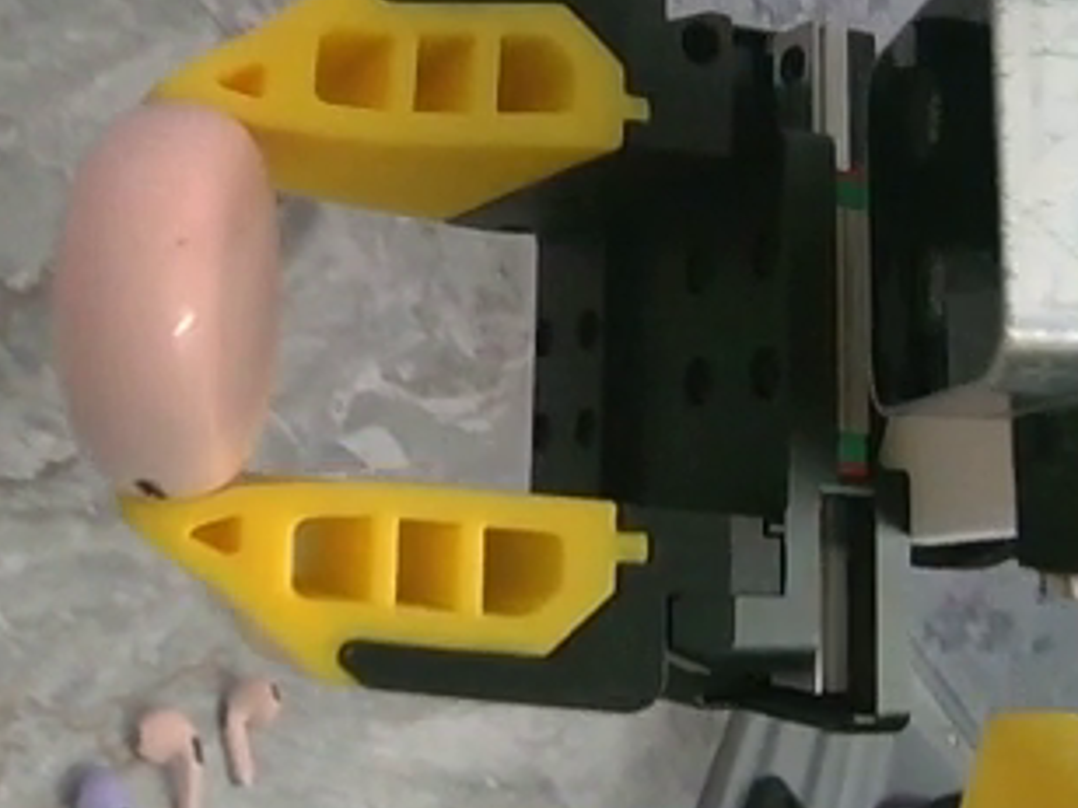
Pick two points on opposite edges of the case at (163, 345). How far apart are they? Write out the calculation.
Real span: about 4.6 cm
Edge pixels: (158, 491), (173, 103)
Span in the image = sqrt((173 - 158)^2 + (491 - 103)^2) = 388 px
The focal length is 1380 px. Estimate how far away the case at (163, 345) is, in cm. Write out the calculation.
Distance = focal length * real span / span in the image = 1380 * 4.6 / 388 = 16.4 cm
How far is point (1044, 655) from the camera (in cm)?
74.9
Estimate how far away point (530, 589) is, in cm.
17.2
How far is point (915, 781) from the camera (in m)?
0.715
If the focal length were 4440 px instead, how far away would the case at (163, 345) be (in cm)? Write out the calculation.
Distance = focal length * real span / span in the image = 4440 * 4.6 / 388 = 52.6 cm
